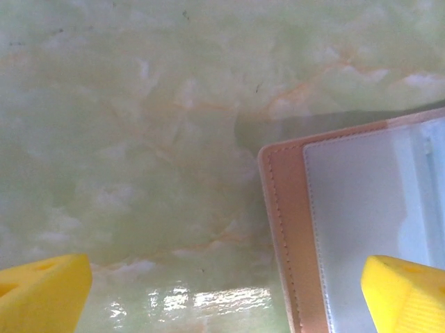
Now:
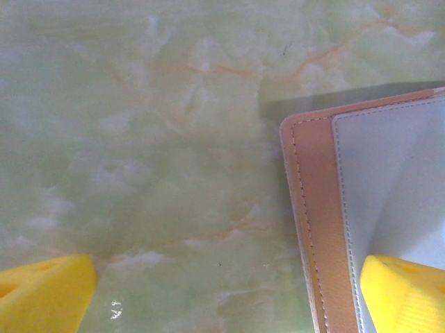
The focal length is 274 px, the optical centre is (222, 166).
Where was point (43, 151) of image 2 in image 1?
[53, 177]
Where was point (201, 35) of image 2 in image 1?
[186, 76]
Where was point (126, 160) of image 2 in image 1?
[122, 184]
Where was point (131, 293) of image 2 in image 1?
[127, 296]
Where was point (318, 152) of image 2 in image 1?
[286, 175]
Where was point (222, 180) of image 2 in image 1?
[204, 199]
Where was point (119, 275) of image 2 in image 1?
[118, 280]
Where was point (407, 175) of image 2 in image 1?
[363, 194]
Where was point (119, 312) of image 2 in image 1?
[117, 312]
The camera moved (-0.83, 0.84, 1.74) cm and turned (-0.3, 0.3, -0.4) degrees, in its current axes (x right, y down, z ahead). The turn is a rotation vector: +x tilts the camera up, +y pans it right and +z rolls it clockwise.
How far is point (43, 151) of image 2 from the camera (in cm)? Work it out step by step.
Match in image 1: (53, 177)
Lens distortion: small
Corrected for the turn = (53, 177) rotated by (0.3, -0.3, 0.4) degrees = (51, 174)
Shift in y = 174 − 151 = 23 px
Pixels from centre = 174 − 166 = 8 px
Depth = (focal length × move down − pixels from centre × move ahead) ÷ shift = (274 × 0.84 − 8 × 1.74) ÷ 23 = (230.16 − 13.92) ÷ 23 = 216.24 ÷ 23 = 9.4 cm
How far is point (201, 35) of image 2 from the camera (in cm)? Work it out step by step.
Match in image 1: (186, 76)
Lens distortion: small
Corrected for the turn = (186, 76) rotated by (0.3, -0.3, 0.4) degrees = (185, 74)
Shift in y = 74 − 35 = 39 px
Pixels from centre = 74 − 166 = -92 px
Depth = (focal length × move down − pixels from centre × move ahead) ÷ shift = (274 × 0.84 − (-92) × 1.74) ÷ 39 = (230.16 − (-160.08)) ÷ 39 = 390.24 ÷ 39 = 10.0 cm
